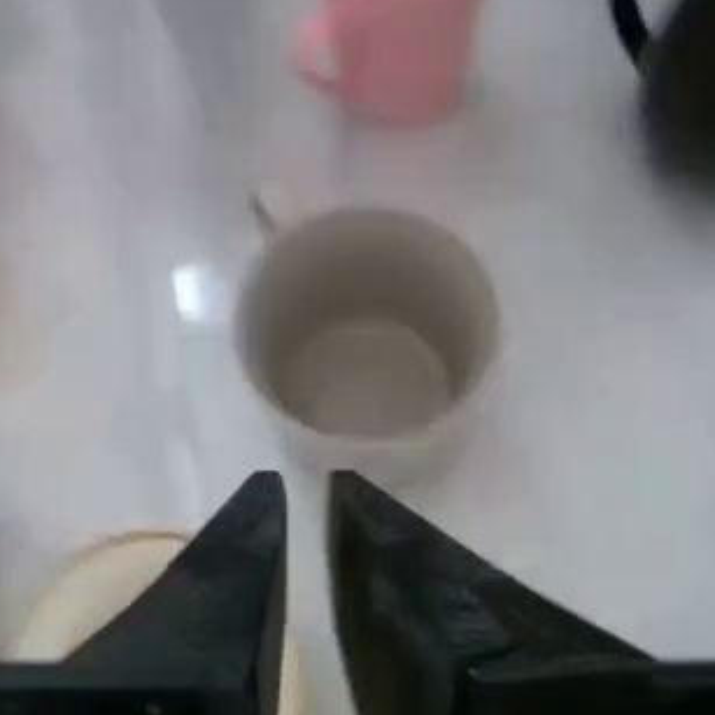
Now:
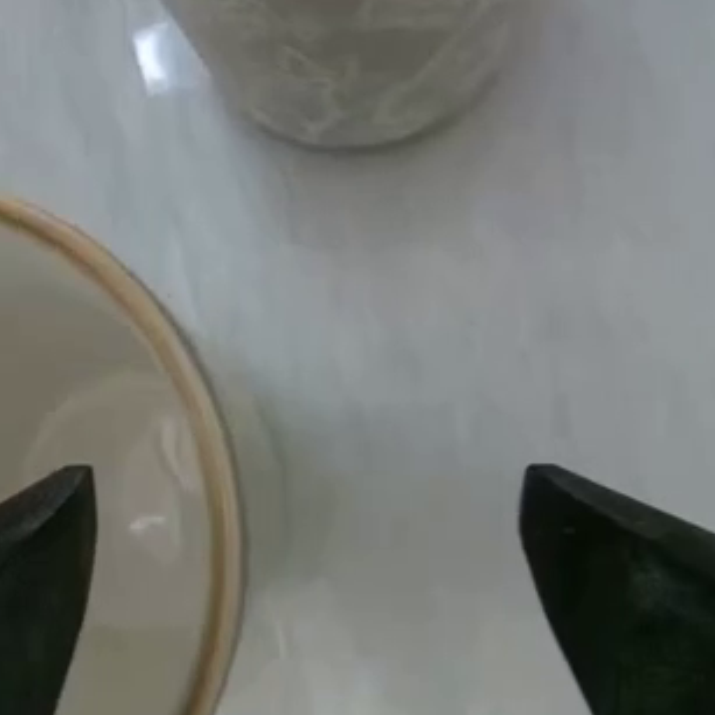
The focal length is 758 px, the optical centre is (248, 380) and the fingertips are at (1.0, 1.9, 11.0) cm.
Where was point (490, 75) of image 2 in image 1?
[448, 459]
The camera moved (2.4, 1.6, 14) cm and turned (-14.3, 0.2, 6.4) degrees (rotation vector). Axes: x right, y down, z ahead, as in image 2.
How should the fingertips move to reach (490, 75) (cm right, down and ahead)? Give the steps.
In image 1: (448, 459)
Lens distortion: small
Corrected for the turn = (448, 459) rotated by (14.3, -0.2, -6.4) degrees = (444, 246)
Parallax in y = 246 - 75 = 171 px
Pixels from centre = 246 - 380 = -134 px
Depth = (focal length * move down - pixels from centre * move ahead) / parallax = (758 * 1.6 - (-134) * 14) / 171 = (1212.8 - (-1876)) / 171 = 3088.8 / 171 = 18.1 cm
Right of the camera = (x - centre x) * depth / focal length = (490 - 248) * 18.1 / 758 = 5.8 cm
Down from the camera = (y - centre y) * depth / focal length = (75 - 380) * 18.1 / 758 = -7.3 cm
From the fingertips = (right, down, depth) - fingertips = (5.8, -7.3, 18.1) - (1.0, 1.9, 11.0) = (4.8, -9.2, 7.1) cm
Would the fingertips close on that exact spot? no
